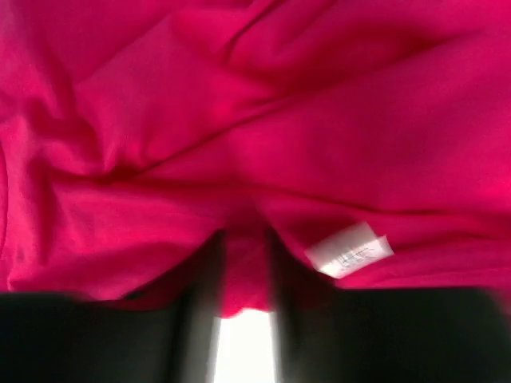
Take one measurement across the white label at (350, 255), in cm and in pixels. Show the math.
True size: about 1.9 cm
Edges: (340, 232), (357, 270)
Apparent size = sqrt((357 - 340)^2 + (270 - 232)^2) = 42 px
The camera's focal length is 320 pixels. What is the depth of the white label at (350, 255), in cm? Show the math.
Depth = focal length * true size / apparent size = 320 * 1.9 / 42 = 14.5 cm
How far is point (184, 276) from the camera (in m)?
0.090
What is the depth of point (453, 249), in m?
0.134
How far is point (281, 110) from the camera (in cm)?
12.2
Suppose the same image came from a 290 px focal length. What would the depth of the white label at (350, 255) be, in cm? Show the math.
Depth = focal length * true size / apparent size = 290 * 1.9 / 42 = 13.1 cm
